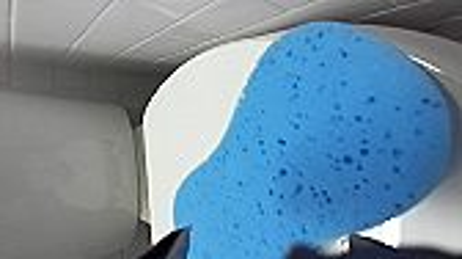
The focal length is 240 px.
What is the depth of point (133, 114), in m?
0.694
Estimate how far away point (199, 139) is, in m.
0.328
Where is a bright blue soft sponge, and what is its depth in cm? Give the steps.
Position in the image: (328, 158)
Edge pixels: (235, 116), (391, 215)
Apparent size = sqrt((391 - 235)^2 + (215 - 116)^2) = 185 px
True size: about 10.7 cm
Distance from the camera = focal length * true size / apparent size = 240 * 10.7 / 185 = 13.9 cm
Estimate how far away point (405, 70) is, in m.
0.104
